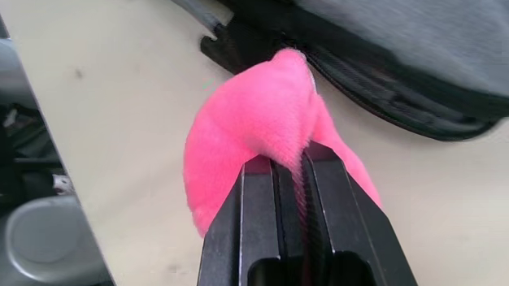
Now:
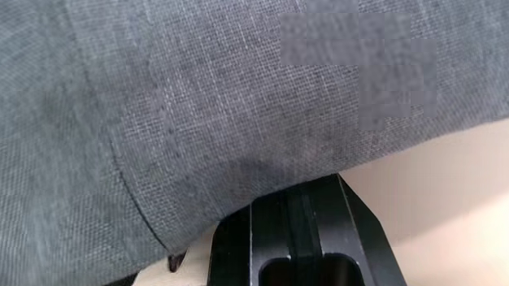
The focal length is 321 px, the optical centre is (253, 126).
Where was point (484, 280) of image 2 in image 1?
out of view
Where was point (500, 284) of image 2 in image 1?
out of view
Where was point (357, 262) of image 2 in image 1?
on the gripper
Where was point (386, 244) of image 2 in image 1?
on the gripper
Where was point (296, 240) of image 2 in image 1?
on the gripper
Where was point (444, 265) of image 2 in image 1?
out of view
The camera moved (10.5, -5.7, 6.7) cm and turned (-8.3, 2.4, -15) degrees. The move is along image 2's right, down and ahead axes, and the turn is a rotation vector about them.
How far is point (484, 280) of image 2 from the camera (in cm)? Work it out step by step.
Same point in image 1: out of view, so can't triangulate
Depth by eye ≈ 10.5 cm
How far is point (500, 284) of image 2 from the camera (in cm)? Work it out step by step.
Same point in image 1: out of view, so can't triangulate
Depth by eye ≈ 10.5 cm
